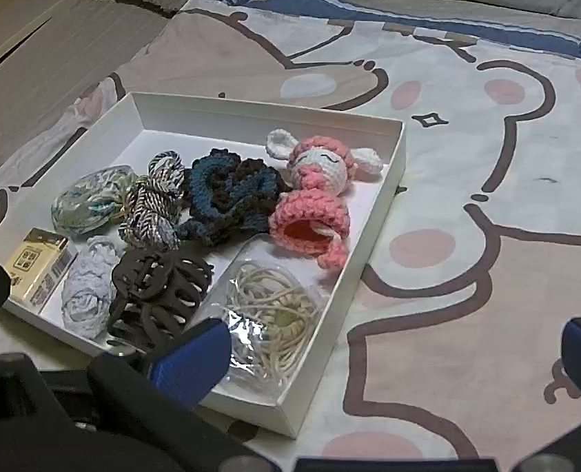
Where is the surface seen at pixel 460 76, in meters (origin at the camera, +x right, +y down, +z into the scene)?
(0.179, -0.172, 0.511)

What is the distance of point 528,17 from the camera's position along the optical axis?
2.040 ft

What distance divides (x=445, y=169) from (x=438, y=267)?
110mm

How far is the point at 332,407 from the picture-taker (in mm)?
309

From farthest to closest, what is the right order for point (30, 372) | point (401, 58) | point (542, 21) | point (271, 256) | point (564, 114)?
point (542, 21), point (401, 58), point (564, 114), point (271, 256), point (30, 372)

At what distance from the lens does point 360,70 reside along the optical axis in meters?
0.554

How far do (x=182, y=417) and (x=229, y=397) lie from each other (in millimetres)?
236

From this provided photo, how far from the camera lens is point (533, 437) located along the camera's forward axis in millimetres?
266

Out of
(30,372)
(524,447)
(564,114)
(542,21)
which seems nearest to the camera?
(30,372)

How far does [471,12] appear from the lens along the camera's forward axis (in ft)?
2.141

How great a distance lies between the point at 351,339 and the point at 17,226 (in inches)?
12.68

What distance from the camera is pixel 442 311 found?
0.339m

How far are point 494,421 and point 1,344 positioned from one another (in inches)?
15.34

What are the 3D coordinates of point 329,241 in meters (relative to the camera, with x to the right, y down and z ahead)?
(0.029, 0.004, 0.382)

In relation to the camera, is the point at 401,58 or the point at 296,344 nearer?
the point at 296,344

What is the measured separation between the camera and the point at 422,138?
0.465 m

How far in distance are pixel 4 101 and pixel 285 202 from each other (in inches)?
22.16

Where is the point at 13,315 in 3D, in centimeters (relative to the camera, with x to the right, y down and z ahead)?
(-25.0, 7.3, 40.7)

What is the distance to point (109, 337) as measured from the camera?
362mm

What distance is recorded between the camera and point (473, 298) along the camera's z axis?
13.44 inches

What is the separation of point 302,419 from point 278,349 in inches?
1.79

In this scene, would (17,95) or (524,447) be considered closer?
(524,447)

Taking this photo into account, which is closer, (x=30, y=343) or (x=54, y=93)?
(x=30, y=343)
